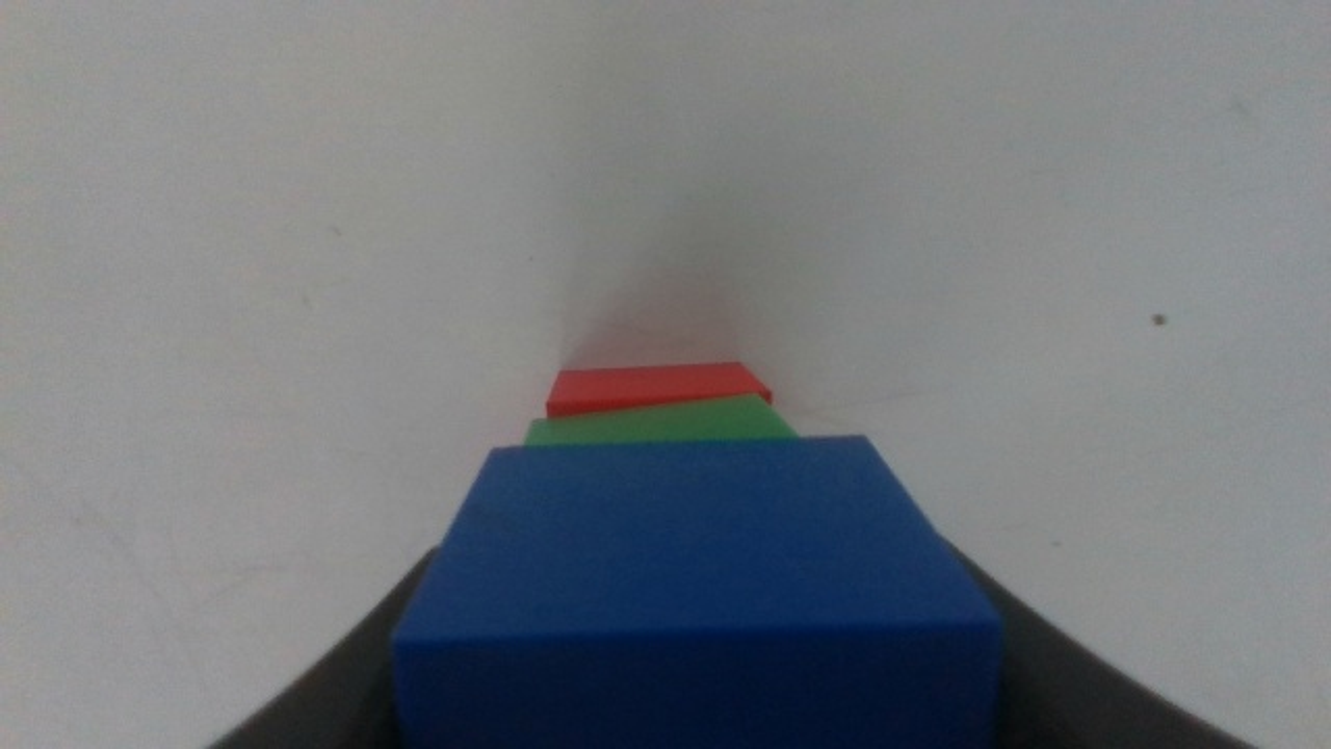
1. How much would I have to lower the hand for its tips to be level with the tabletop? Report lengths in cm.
about 14.1 cm
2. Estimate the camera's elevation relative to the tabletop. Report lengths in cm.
about 25.6 cm
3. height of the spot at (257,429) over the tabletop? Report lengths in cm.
about 0.0 cm
